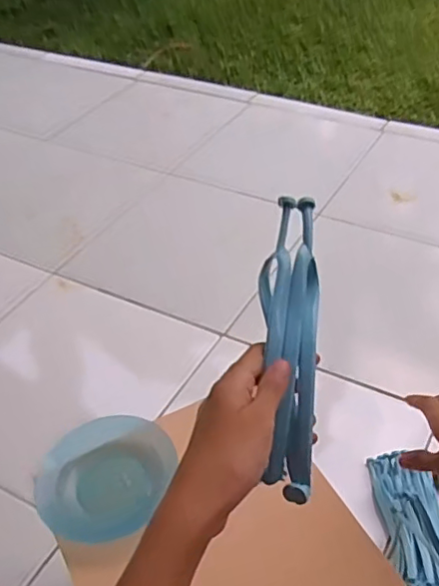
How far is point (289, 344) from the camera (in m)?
0.36
